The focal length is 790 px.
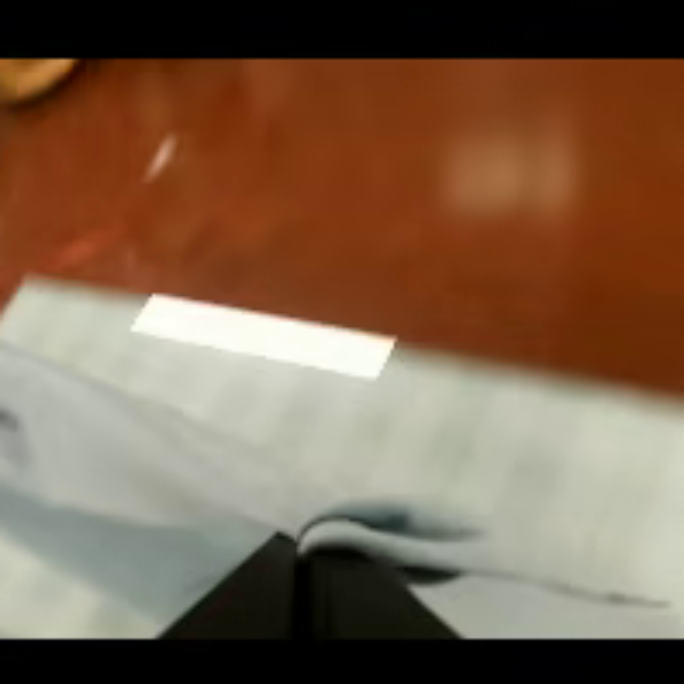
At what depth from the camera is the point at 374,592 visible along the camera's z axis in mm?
147

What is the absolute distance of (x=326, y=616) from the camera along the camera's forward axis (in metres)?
0.144

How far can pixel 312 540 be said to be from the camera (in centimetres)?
17.7

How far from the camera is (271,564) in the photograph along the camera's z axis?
0.161 meters
